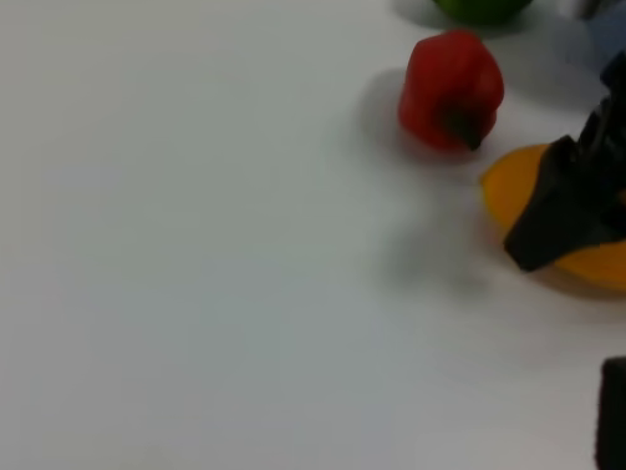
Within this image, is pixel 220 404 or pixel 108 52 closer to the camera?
pixel 220 404

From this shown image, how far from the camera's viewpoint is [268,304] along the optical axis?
1.174 ft

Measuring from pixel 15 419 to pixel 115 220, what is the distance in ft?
0.38

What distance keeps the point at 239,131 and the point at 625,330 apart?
228 mm

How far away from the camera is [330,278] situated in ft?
1.21

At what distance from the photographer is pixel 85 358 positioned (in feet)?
1.11

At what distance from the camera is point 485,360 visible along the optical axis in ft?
1.11

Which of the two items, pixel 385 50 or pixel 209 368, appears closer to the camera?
pixel 209 368

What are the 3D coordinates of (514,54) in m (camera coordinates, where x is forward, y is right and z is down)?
(0.485, 0.127, -0.114)

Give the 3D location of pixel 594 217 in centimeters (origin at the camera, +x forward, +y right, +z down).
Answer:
(30.1, 10.9, -0.7)

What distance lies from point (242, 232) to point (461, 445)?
15.0 centimetres

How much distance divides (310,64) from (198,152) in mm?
104

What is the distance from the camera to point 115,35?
19.85 inches

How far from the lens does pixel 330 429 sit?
1.040 feet

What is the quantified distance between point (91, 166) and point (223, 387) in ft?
0.53

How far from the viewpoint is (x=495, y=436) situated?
1.033 feet

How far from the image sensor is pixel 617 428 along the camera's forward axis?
10.1cm

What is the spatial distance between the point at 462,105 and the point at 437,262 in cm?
8.5

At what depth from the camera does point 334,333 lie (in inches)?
13.68

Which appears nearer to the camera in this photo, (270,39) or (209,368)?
(209,368)

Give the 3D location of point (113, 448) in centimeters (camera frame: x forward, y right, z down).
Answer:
(31.2, -8.2, 8.8)
